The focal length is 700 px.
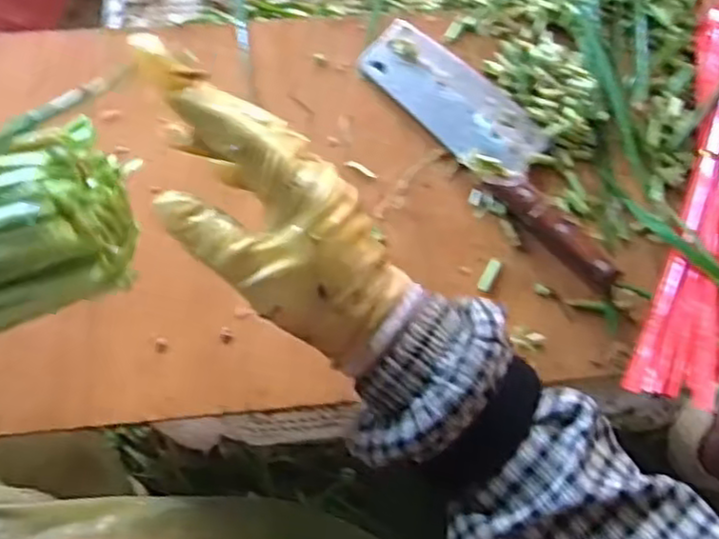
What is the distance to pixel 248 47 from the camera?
602 mm

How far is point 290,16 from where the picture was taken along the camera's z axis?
61.7 centimetres

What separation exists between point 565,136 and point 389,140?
0.145 m

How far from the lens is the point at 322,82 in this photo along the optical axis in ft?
1.941

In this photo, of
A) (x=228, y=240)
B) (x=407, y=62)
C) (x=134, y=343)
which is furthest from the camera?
(x=407, y=62)

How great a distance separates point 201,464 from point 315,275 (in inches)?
24.26

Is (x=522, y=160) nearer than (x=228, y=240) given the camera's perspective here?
No

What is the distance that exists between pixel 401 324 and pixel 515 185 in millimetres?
267

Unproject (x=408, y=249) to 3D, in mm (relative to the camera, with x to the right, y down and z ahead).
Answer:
(39, -16, 548)

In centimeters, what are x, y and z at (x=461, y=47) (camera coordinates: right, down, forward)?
(9.0, -19.7, 60.1)

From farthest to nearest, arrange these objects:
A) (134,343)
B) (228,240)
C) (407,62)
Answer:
(407,62), (134,343), (228,240)

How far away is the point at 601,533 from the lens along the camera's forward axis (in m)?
0.296

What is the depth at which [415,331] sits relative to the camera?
31.5cm

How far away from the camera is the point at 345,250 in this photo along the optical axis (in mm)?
311

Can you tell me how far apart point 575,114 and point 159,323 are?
1.210 feet

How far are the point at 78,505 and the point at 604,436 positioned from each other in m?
0.330

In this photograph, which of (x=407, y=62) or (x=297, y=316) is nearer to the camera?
(x=297, y=316)

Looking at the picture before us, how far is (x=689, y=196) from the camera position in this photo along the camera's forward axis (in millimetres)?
547

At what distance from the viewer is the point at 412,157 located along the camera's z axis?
1.877 feet

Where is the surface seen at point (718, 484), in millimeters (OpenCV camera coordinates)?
(413, 245, 795)

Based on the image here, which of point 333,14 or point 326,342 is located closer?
point 326,342

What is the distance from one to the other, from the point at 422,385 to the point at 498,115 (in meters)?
0.336

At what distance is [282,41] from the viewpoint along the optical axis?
0.602 meters
